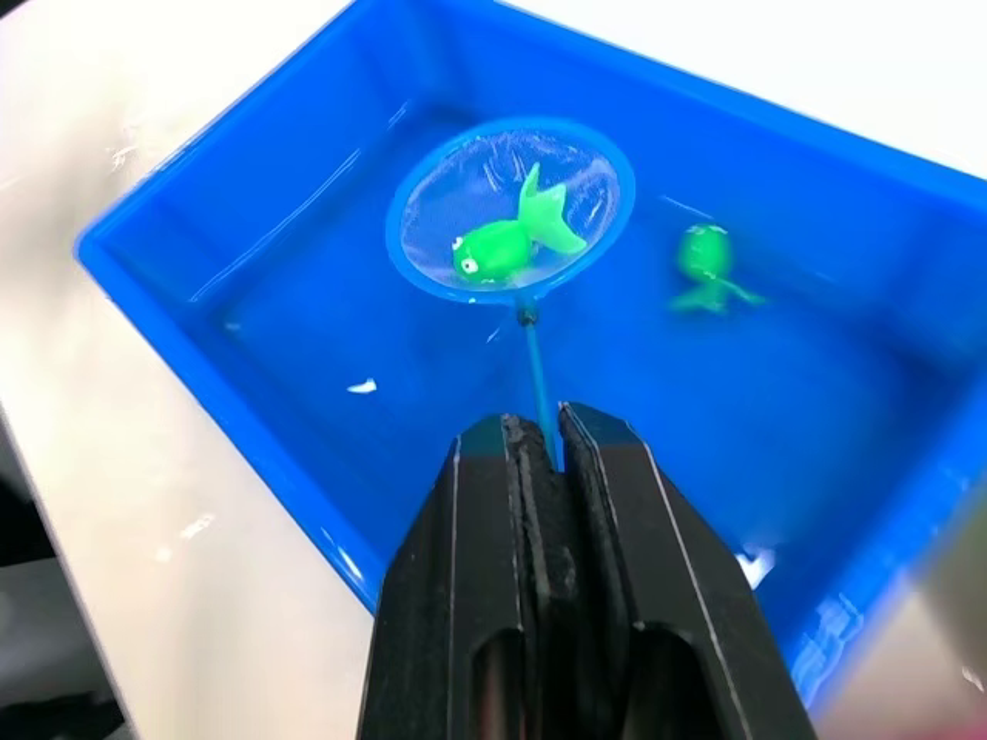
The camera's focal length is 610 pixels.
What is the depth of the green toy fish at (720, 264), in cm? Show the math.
Real span: about 3.1 cm
Endpoints: (717, 312), (723, 228)
Span in the image = sqrt((723 - 717)^2 + (312 - 228)^2) = 84 px
Depth = focal length * real span / span in the image = 610 * 3.1 / 84 = 22.5 cm
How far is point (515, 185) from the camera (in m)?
0.189
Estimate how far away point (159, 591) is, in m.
0.248
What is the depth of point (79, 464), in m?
0.291
